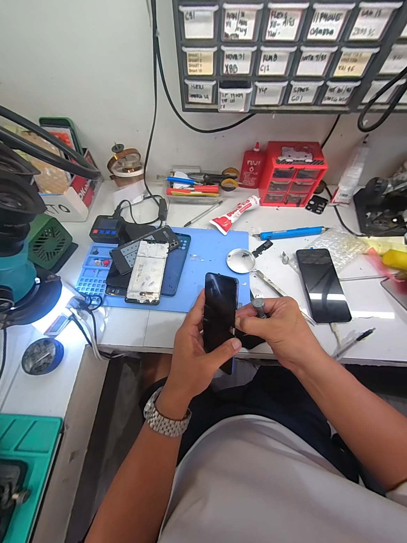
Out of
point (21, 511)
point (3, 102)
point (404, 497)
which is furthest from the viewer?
point (3, 102)

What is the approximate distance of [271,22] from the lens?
254mm

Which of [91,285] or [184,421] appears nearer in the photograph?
[184,421]

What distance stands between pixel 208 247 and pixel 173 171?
265mm

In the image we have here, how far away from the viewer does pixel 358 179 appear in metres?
0.49

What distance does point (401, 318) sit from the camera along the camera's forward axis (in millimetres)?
402

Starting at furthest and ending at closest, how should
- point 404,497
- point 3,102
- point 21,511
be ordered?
1. point 3,102
2. point 21,511
3. point 404,497

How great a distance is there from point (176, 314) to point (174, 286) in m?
0.06

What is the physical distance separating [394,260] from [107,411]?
4.104ft

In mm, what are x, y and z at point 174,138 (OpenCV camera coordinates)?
(-74, -342, 501)

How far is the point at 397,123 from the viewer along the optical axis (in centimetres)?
44.0

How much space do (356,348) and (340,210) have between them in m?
0.36

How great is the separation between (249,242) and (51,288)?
0.42 m

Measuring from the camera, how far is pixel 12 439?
1.044ft

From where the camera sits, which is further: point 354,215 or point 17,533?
point 354,215

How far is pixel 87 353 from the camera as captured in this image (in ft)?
1.28

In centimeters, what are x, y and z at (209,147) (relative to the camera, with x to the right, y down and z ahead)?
(1.7, -32.4, 50.8)

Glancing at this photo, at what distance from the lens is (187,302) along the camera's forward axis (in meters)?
0.41

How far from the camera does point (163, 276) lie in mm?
434

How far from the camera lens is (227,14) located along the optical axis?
0.820 ft

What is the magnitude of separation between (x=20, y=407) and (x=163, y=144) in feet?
2.09

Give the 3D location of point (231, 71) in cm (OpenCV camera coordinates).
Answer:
(4.3, -30.5, 29.7)

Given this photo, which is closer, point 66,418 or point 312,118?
point 66,418
